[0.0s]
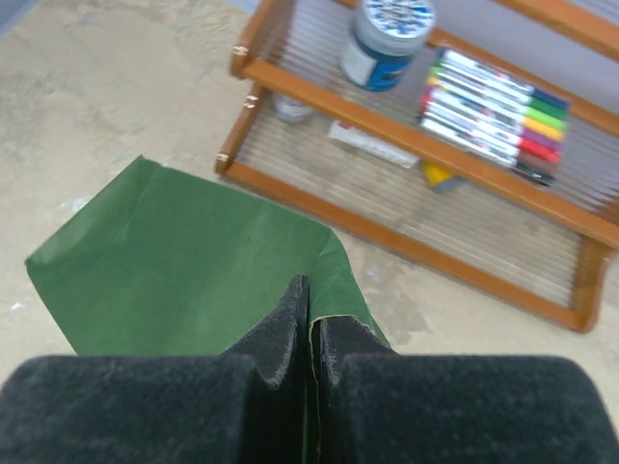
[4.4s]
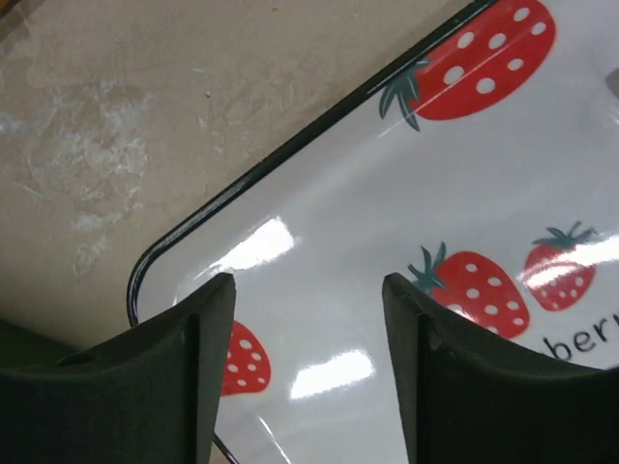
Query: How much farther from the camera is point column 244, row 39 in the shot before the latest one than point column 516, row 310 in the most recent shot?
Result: 15.3 centimetres
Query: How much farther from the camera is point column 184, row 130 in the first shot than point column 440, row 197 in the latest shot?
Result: 31.1 centimetres
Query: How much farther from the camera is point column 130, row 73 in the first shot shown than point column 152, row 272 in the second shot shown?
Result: 28.9 centimetres
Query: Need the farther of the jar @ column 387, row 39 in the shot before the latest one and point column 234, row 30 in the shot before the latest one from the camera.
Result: point column 234, row 30 in the shot before the latest one
